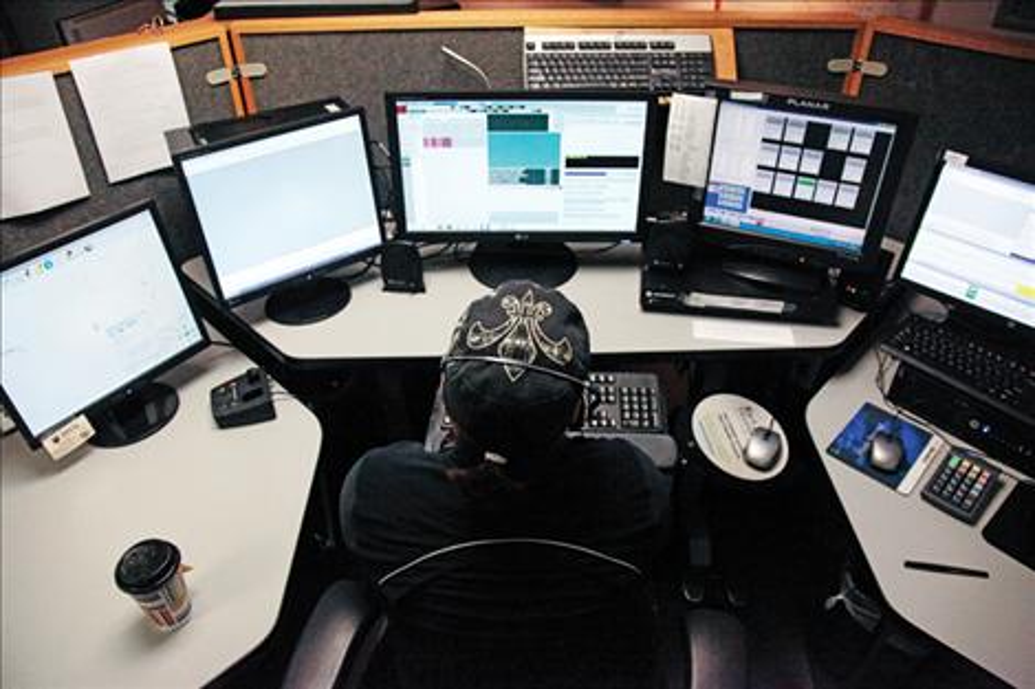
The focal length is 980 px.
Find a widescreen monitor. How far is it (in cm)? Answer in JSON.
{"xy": [520, 168], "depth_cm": 210.5}
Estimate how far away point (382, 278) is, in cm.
223.3
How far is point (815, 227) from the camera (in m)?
2.034
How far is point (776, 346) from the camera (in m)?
2.031
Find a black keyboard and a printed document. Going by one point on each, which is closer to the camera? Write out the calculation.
Black keyboard: pixel (617, 60), depth ≈ 225.9 cm
Printed document: pixel (131, 106), depth ≈ 205.1 cm
Compare the depths: 205.1 < 225.9
Closer to the camera: printed document
